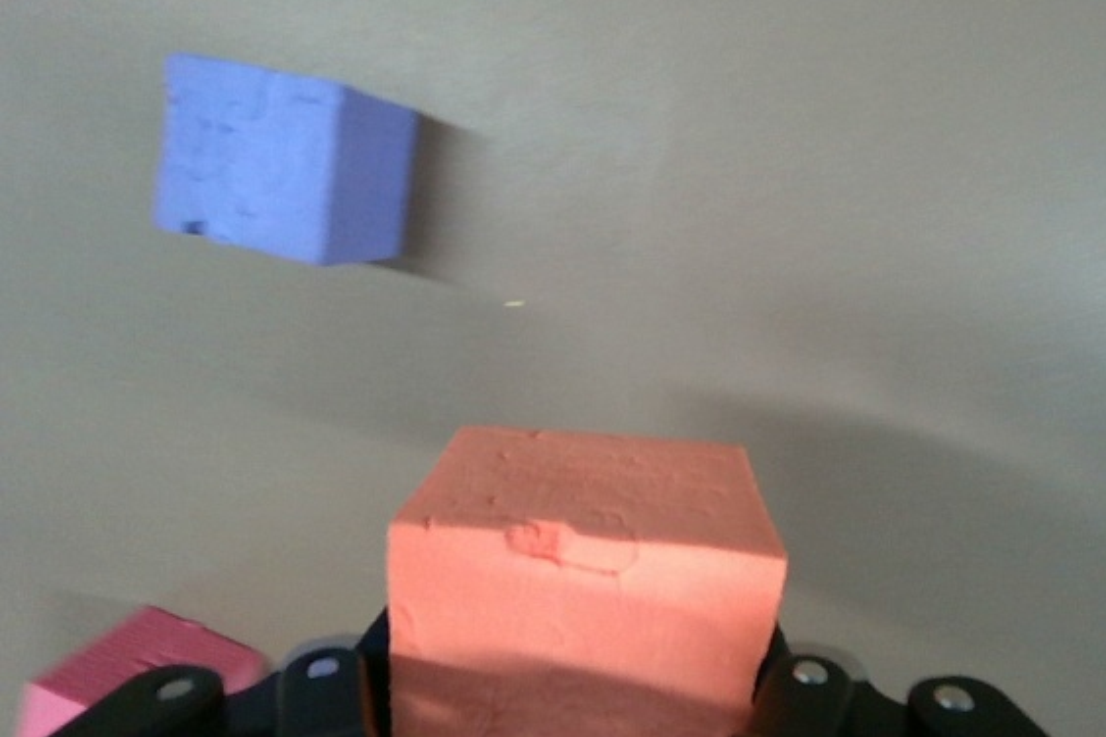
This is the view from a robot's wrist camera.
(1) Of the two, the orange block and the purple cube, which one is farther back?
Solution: Seen from the camera, of the orange block and the purple cube the further one is the purple cube.
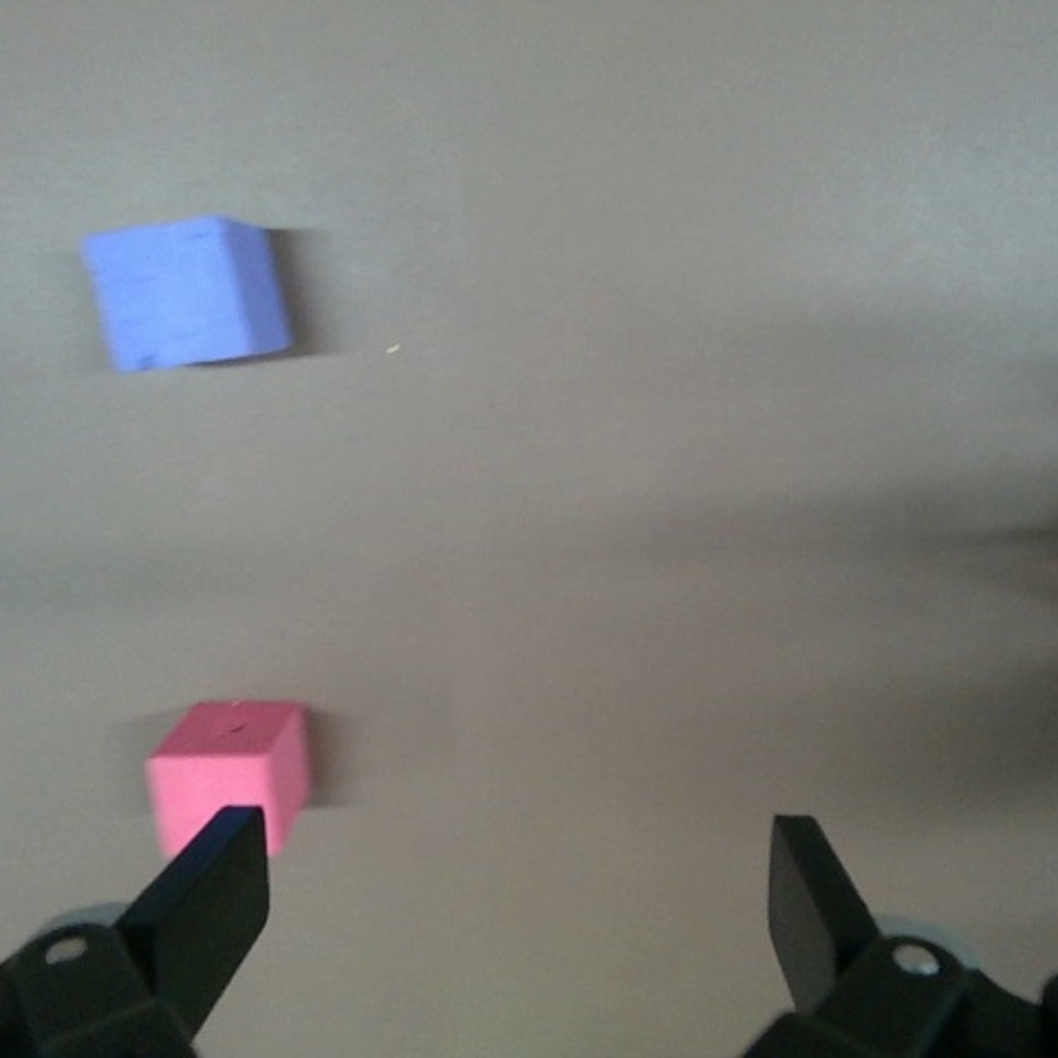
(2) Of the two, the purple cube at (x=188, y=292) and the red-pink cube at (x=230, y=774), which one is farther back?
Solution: Seen from the camera, of the purple cube at (x=188, y=292) and the red-pink cube at (x=230, y=774) the further one is the red-pink cube.
